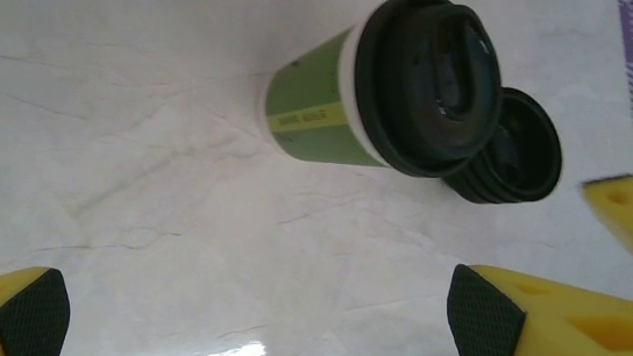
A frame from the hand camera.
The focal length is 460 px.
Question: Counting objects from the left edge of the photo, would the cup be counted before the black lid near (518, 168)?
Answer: yes

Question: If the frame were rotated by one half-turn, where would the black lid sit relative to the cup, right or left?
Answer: left

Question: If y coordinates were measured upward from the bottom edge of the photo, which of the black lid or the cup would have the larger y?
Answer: the cup

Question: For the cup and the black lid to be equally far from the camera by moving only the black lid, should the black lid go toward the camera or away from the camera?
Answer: toward the camera

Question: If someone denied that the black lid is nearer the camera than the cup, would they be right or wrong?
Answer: right

